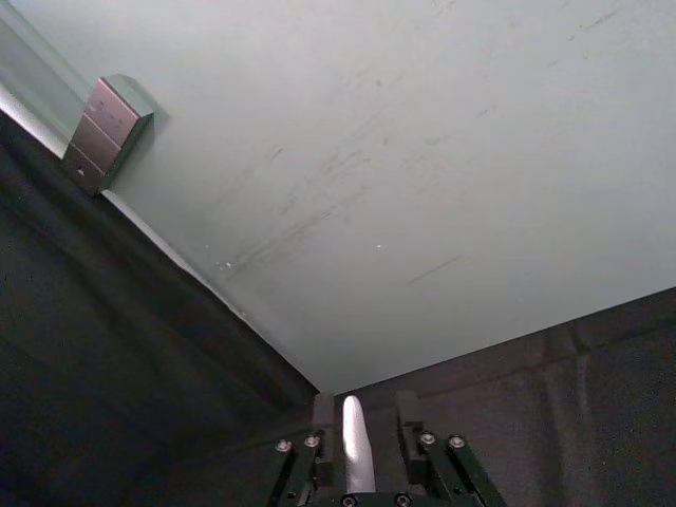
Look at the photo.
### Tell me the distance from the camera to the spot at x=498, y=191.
623mm.

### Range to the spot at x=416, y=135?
Estimated at 618mm.

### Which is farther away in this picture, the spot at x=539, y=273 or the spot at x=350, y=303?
The spot at x=350, y=303 is further.

